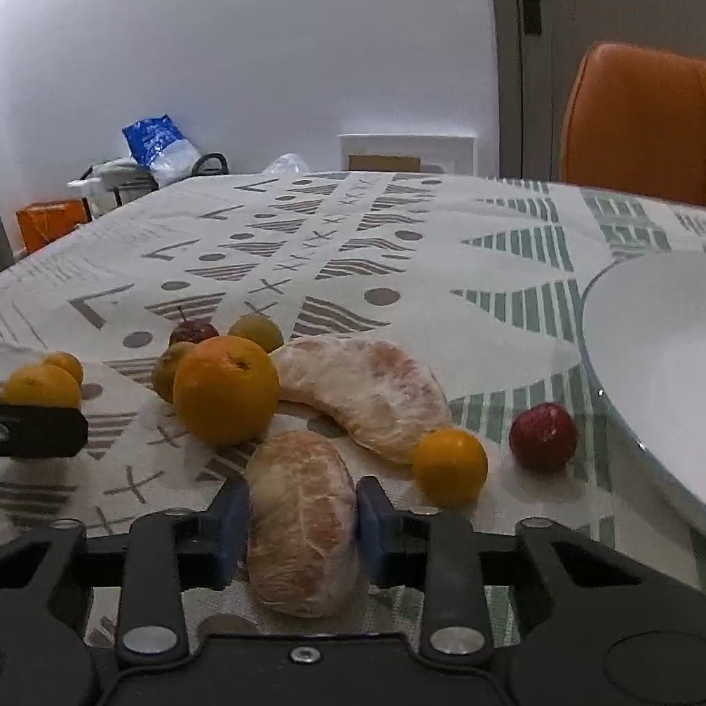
> If something is placed just right of the small orange fruit located at <226, 383> in the picture, is it on the side of the small orange fruit located at <226, 383> that faces the red fruit located at <545, 434>? Answer in JSON.
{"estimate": "yes"}
> Would nudging the red fruit located at <545, 434> leftward in the camera's view give it more room from the small orange fruit located at <226, 383>? Answer in JSON.
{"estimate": "no"}
